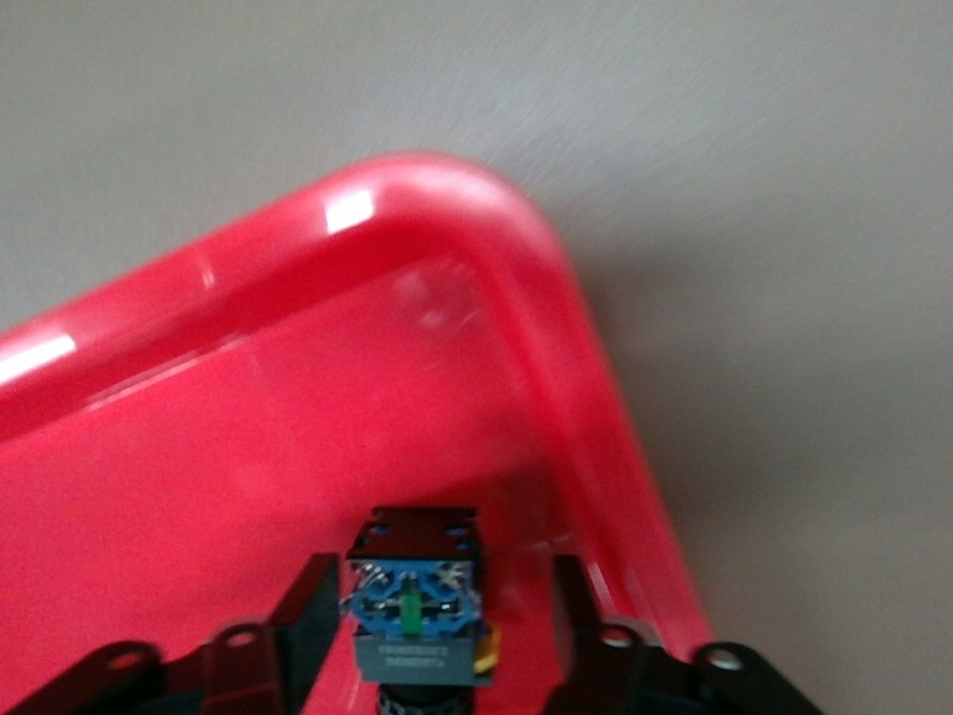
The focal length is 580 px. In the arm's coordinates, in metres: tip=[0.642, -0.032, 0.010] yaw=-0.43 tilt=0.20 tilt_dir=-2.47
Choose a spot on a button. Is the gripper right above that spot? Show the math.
Button: pixel (414, 596)
Where the gripper would land: (444, 582)
Offset right in the image ≈ -0.005 m
Offset up in the image ≈ 0.006 m, after correcting for the viewing angle (in raw pixels, the point is below the landing spot)
Image right, in the arm's axes = (cos(yaw), sin(yaw)) = (cos(-0.43), sin(-0.43)) = (0.909, -0.417)
Image up, in the arm's axes = (-sin(yaw), cos(yaw)) = (0.417, 0.909)
Move = offset right × image right + offset up × image up = -0.005 × (0.909, -0.417) + 0.006 × (0.417, 0.909) = (-0.002, 0.008) m
Goal = tip + move = (0.642, -0.032) + (-0.002, 0.008) = (0.640, -0.024) m
Length of the move = √((-0.002)² + 0.008²) = 0.008 m
Lined up (within 0.02 m)? 0.008 < 0.02, so yes
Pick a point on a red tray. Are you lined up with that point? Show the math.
Red tray: pixel (224, 449)
Where the gripper would land: (444, 582)
Offset right in the image ≈ -0.069 m
Offset up in the image ≈ 0.033 m
Image right, in the arm's axes = (cos(yaw), sin(yaw)) = (cos(-0.43), sin(-0.43)) = (0.909, -0.417)
Image up, in the arm's axes = (-sin(yaw), cos(yaw)) = (0.417, 0.909)
Move = offset right × image right + offset up × image up = -0.069 × (0.909, -0.417) + 0.033 × (0.417, 0.909) = (-0.049, 0.059) m
Goal = tip + move = (0.642, -0.032) + (-0.049, 0.059) = (0.593, 0.027) m
Length of the move = √((-0.049)² + 0.059²) = 0.077 m
Lined up (within 0.02 m)? 0.077 ≥ 0.02, so no
